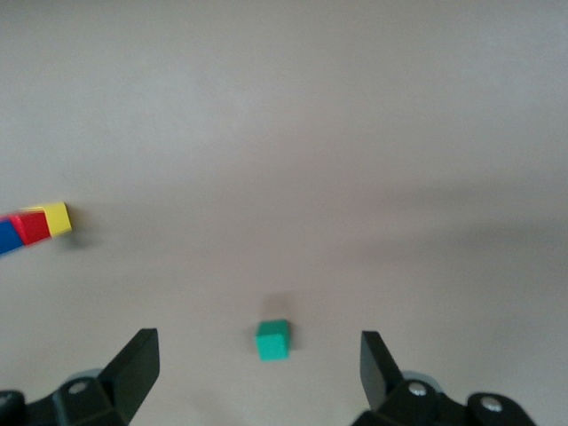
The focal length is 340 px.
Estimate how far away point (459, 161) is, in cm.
52.5
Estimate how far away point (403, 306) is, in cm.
59.5
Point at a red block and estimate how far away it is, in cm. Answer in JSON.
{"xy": [30, 224], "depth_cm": 53.2}
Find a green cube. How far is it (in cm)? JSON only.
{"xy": [272, 335], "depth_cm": 57.8}
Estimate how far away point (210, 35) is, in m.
0.514
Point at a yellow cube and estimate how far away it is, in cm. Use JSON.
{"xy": [56, 210], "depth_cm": 58.5}
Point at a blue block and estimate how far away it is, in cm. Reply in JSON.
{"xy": [11, 241], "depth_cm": 50.7}
